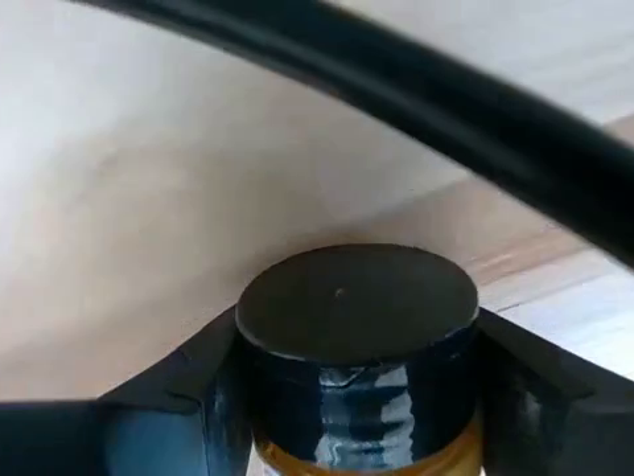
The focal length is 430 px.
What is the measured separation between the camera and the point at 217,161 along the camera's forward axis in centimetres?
9.9

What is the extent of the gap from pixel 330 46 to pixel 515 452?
0.081 m

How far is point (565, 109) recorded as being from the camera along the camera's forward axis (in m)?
0.099

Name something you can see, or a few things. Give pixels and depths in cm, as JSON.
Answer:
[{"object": "dark-lidded spice jar", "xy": [340, 347], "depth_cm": 6.9}]

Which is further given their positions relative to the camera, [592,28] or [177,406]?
[592,28]

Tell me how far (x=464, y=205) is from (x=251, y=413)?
0.225 ft

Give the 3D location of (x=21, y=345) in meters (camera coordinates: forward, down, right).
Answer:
(0.111, 0.028, -0.078)

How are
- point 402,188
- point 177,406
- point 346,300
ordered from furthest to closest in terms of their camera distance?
point 402,188 > point 346,300 > point 177,406

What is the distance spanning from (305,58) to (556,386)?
0.236 feet

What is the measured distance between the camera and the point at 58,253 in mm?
104

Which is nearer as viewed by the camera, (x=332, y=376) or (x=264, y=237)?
(x=332, y=376)

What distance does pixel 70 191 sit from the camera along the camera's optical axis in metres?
0.100

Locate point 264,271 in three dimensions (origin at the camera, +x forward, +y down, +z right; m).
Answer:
(0.098, 0.008, -0.012)

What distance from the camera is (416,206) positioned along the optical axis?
0.105 m

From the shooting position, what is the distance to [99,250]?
10.5cm

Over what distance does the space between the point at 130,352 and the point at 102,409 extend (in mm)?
84

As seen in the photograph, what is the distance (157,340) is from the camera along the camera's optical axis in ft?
0.370

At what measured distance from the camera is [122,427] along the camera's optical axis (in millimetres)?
40
